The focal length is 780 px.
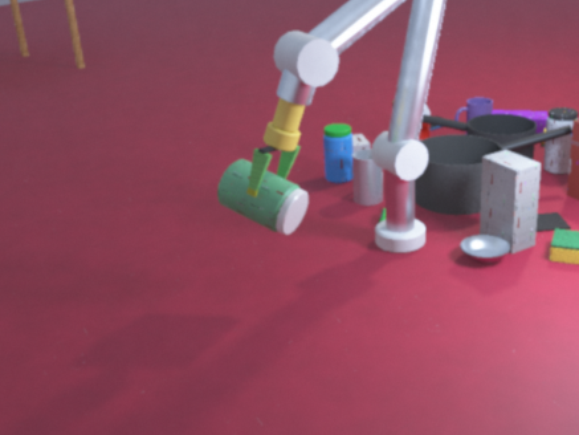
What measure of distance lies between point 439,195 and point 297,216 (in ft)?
1.385

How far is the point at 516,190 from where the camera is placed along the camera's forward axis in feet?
4.637

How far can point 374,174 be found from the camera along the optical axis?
1.697 m

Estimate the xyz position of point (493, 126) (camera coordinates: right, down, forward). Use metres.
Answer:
(0.526, -0.235, 1.973)

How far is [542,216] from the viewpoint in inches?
62.96

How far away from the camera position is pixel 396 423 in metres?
1.055

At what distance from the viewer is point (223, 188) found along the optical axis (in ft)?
4.417

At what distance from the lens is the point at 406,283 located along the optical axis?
140.0 centimetres

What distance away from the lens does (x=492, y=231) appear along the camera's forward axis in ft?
4.936

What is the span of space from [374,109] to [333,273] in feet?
3.406

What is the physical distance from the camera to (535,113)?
2115 millimetres

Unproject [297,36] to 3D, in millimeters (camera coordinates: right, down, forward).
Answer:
(13, -290, 1254)

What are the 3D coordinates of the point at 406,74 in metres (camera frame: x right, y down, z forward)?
(0.212, -0.259, 1.403)

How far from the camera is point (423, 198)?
5.508 ft

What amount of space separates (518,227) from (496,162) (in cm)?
13.2
